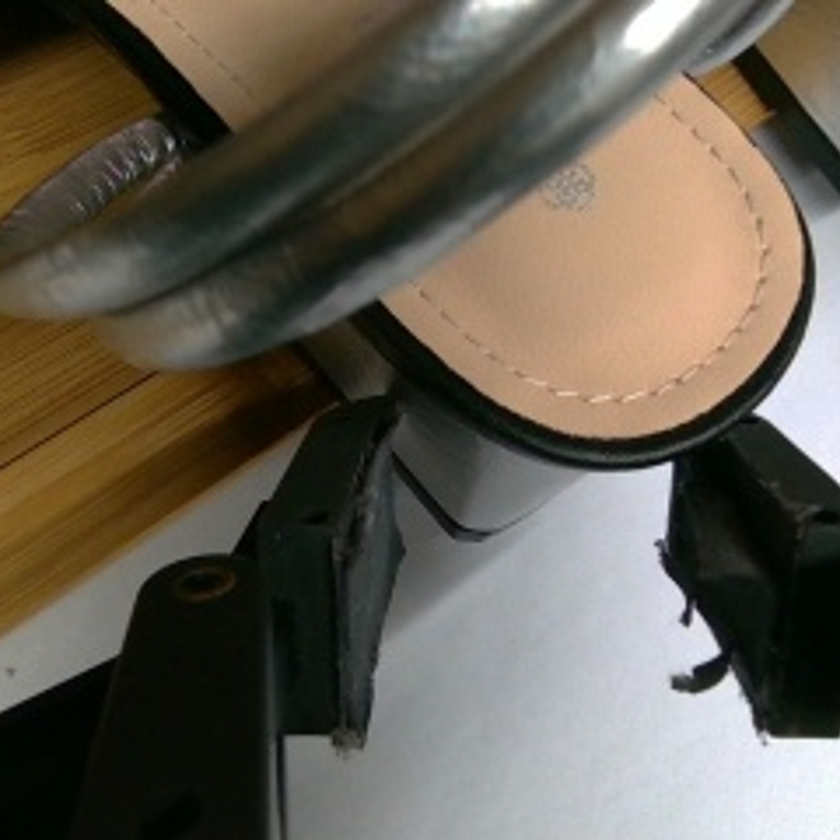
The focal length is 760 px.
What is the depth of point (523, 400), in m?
0.073
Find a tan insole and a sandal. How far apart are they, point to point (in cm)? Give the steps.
Tan insole: at (610, 306), depth ≈ 8.2 cm
Sandal: at (579, 348), depth ≈ 8.0 cm
Gap across the image ≈ 0.6 cm
Depth gap = 8.2 - 8.0 = 0.2 cm
Total distance = √(gap across the image² + depth gap²) = √(0.6² + 0.2²) = 0.6 cm
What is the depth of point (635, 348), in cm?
7.9
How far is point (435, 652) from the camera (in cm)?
13.3
